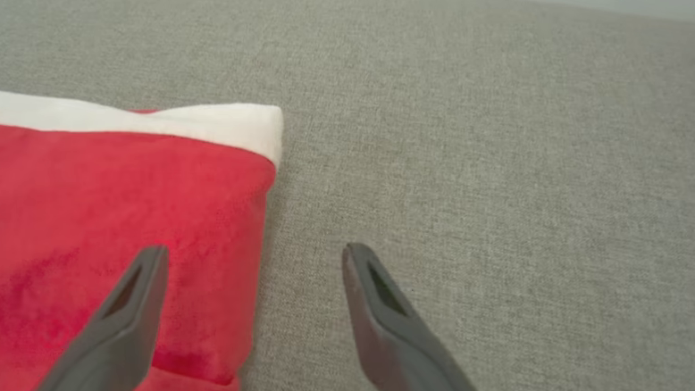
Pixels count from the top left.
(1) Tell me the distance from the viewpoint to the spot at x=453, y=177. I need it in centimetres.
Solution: Looks like 20.1 cm.
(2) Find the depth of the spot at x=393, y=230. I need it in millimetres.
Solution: Approximately 181 mm.
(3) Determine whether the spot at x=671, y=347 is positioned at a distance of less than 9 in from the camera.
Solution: Yep.
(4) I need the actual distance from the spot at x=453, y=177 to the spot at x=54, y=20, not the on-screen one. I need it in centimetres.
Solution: It comes to 26.5 cm.
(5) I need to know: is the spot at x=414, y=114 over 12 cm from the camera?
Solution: Yep.
